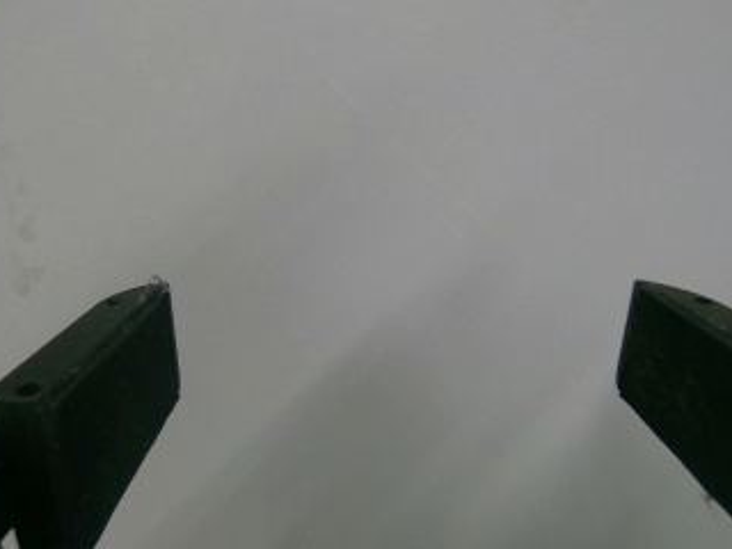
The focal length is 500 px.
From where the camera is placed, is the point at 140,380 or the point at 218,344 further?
the point at 218,344

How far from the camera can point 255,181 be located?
18.4cm

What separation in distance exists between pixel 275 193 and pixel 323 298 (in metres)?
0.047

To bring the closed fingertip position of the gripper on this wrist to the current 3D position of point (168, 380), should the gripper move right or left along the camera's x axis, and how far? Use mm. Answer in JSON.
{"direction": "left", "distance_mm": 41}

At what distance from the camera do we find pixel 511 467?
0.132 meters

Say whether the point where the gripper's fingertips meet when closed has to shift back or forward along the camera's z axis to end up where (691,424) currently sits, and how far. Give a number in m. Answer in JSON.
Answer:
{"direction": "back", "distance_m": 0.032}

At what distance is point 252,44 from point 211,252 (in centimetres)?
10.4

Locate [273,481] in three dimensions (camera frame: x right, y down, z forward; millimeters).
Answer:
(-26, 58, 137)

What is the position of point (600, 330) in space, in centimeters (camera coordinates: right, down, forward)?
(6.7, 1.6, 14.5)

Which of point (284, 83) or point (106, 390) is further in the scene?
point (284, 83)

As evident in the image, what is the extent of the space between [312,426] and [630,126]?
14.7cm

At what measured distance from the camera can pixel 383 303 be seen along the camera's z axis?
157 millimetres

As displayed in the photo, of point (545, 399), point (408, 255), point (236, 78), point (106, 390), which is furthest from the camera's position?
point (236, 78)

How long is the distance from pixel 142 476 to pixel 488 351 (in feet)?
0.352

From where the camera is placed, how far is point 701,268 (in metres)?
0.151

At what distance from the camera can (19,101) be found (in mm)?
218

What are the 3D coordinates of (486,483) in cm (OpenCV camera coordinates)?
(3.1, 5.5, 13.1)

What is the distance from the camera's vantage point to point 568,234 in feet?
0.527

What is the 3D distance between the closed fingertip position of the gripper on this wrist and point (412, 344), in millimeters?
40

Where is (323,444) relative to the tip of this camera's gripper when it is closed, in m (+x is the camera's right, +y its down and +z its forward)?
(-0.016, 0.041, 0.026)

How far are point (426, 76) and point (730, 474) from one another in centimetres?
16.5

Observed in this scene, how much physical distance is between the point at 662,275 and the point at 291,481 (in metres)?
0.124

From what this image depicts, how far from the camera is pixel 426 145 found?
0.598 ft

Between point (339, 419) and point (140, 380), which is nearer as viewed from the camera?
point (140, 380)

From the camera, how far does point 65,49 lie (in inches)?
9.06

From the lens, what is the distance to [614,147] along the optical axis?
0.173 m

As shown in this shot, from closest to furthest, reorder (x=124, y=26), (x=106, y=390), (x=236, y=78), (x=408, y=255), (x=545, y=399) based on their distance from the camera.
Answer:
(x=106, y=390) < (x=545, y=399) < (x=408, y=255) < (x=236, y=78) < (x=124, y=26)
